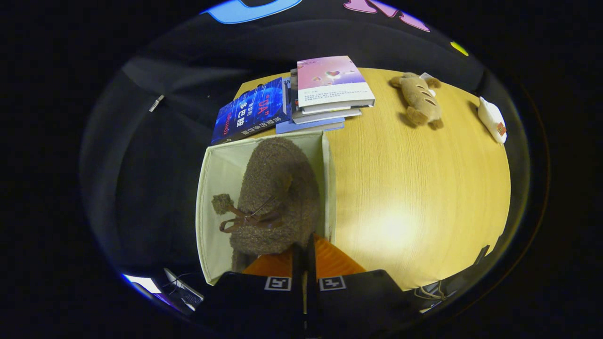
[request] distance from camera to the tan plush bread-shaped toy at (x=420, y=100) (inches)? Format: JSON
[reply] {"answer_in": 10.5}
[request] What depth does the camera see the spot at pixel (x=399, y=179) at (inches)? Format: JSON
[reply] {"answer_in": 11.8}
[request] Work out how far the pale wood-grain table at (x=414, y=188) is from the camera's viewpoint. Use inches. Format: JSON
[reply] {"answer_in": 11.2}
